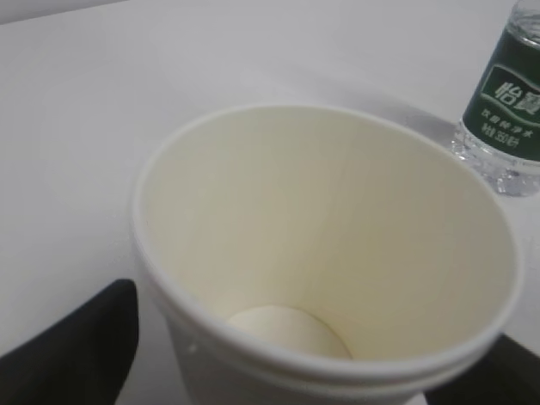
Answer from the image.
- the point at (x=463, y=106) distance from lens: 0.307 metres
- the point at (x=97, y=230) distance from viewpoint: 0.180 metres
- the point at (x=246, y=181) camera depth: 0.116 metres
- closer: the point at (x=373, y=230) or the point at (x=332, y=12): the point at (x=373, y=230)
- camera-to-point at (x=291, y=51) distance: 0.353 metres
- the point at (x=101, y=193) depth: 0.198 metres
